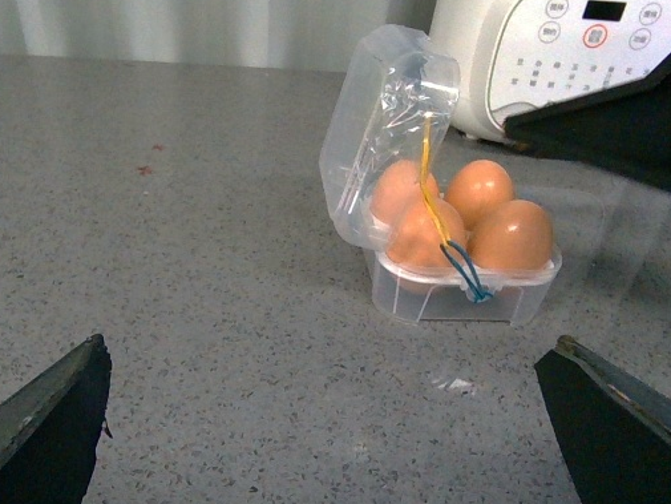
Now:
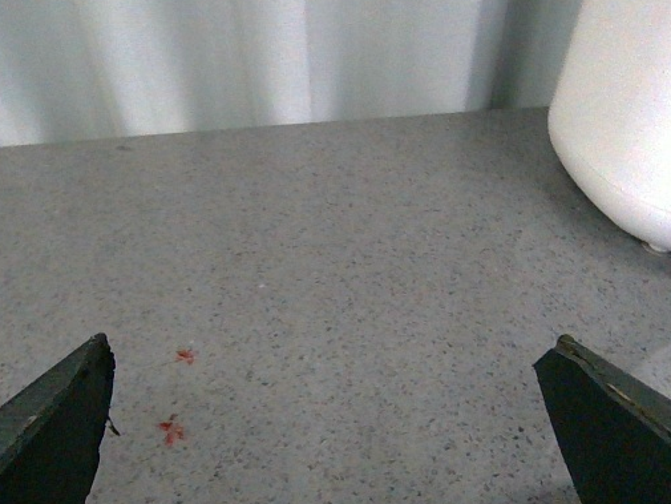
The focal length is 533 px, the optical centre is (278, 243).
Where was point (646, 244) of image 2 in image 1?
[464, 134]
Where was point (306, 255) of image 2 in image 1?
[244, 119]
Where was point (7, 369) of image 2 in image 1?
[40, 141]
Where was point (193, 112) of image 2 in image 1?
[181, 41]
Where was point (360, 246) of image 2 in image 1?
[281, 119]
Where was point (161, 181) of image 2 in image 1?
[153, 82]
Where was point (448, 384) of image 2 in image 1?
[312, 168]
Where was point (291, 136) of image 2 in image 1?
[253, 72]
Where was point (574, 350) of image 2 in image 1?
on the gripper
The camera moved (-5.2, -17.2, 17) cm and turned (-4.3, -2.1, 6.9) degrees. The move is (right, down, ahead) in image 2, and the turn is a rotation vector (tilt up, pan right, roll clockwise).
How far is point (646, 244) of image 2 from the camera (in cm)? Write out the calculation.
Match in image 1: (464, 134)
Lens distortion: small
Without the rotation = (464, 134) rotated by (4.3, 2.1, -6.9) degrees = (473, 66)
Parallax in y = 66 - 244 = -178 px
Pixels from centre = 66 - 243 = -177 px
Depth = (focal length · move down - pixels from centre · move ahead) / parallax = (533 · (-17.2) - (-177) · 17) / (-178) = (-9167.6 - (-3009)) / (-178) = -6158.6 / (-178) = 34.6 cm
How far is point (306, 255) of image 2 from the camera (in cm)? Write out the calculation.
Match in image 1: (244, 119)
Lens distortion: small
Without the rotation = (244, 119) rotated by (4.3, 2.1, -6.9) degrees = (246, 80)
Parallax in y = 80 - 255 = -175 px
Pixels from centre = 80 - 243 = -163 px
Depth = (focal length · move down - pixels from centre · move ahead) / parallax = (533 · (-17.2) - (-163) · 17) / (-175) = (-9167.6 - (-2771)) / (-175) = -6396.6 / (-175) = 36.6 cm
